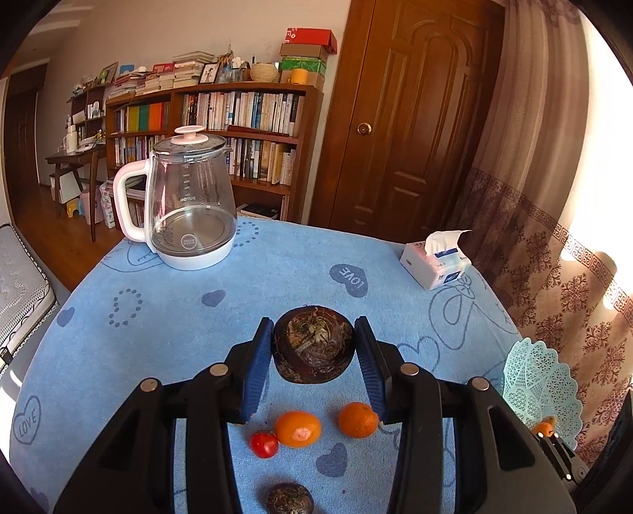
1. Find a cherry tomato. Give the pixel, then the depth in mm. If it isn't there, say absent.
(264, 445), 159 millimeters
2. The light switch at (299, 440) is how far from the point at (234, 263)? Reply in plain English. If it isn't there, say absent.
absent
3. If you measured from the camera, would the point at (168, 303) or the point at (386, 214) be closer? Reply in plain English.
The point at (168, 303) sits closer.
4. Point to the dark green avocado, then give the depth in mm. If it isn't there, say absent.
absent
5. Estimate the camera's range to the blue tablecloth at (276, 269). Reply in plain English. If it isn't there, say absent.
The depth is 379 millimeters.
